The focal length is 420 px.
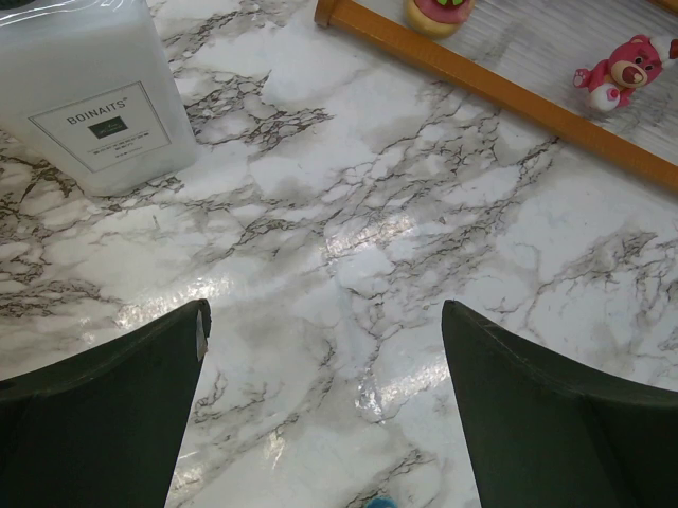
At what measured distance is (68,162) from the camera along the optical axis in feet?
0.70

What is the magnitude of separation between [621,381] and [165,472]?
114 mm

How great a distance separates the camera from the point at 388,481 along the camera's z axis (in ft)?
0.98

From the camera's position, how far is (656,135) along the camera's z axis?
382 millimetres

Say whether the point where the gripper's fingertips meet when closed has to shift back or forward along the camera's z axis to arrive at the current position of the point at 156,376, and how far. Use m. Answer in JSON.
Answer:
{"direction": "back", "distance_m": 0.040}

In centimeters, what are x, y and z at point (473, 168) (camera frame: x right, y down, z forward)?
(10.8, -7.4, 34.1)

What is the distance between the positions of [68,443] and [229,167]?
0.25 m

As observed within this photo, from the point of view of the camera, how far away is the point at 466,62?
0.32m

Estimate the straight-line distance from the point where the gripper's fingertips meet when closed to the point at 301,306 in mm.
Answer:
153

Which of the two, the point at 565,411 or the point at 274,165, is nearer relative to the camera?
the point at 565,411

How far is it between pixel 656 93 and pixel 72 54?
469 mm

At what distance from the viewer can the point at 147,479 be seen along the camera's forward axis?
10.4 centimetres

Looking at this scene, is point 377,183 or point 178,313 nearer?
point 178,313

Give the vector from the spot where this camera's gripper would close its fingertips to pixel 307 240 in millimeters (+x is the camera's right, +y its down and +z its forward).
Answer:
(-19, -32, 157)

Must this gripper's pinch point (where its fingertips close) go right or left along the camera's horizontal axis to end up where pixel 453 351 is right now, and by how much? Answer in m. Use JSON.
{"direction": "right", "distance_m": 0.043}

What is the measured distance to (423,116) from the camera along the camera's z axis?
0.34m

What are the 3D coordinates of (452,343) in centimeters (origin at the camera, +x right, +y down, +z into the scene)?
(3.6, 2.8, 13.6)

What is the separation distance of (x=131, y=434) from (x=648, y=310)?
0.41m

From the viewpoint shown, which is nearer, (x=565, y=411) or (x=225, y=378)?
(x=565, y=411)

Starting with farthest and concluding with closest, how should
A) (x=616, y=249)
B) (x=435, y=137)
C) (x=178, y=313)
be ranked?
1. (x=616, y=249)
2. (x=435, y=137)
3. (x=178, y=313)

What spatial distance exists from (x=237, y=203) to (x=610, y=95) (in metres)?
0.30

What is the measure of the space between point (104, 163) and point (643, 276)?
0.43 m

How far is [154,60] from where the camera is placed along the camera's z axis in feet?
0.56

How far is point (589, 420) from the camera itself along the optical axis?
0.200 feet

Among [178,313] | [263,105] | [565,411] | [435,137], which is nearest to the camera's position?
[565,411]

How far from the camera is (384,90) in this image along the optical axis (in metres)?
0.33

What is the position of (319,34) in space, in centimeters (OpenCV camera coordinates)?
(-1.8, -17.8, 32.7)
